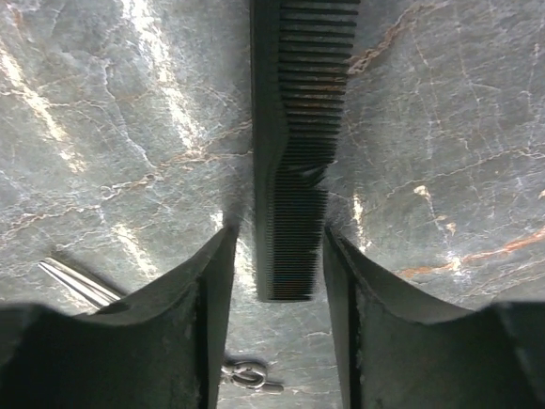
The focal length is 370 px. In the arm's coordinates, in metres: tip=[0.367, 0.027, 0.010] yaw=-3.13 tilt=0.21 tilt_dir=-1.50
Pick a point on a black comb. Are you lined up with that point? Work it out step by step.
Black comb: pixel (305, 0)
Spot straight below the gripper: (279, 235)
Error right in the image ≈ 0.007 m
Error up in the image ≈ 0.088 m
Image right, in the arm's axes = (cos(yaw), sin(yaw)) = (cos(-3.13), sin(-3.13)) = (-1.000, -0.012)
Image up, in the arm's axes = (-sin(yaw), cos(yaw)) = (0.012, -1.000)
Move = error right · image right + error up · image up = 0.007 · (-1.000, -0.012) + 0.088 · (0.012, -1.000) = (-0.006, -0.088) m
Target = tip + move = (0.367, 0.027) + (-0.006, -0.088) = (0.361, -0.061) m
Length of the move = √((-0.006)² + (-0.088)²) = 0.088 m
Lined up (within 0.02 m)? 0.088 ≥ 0.02, so no
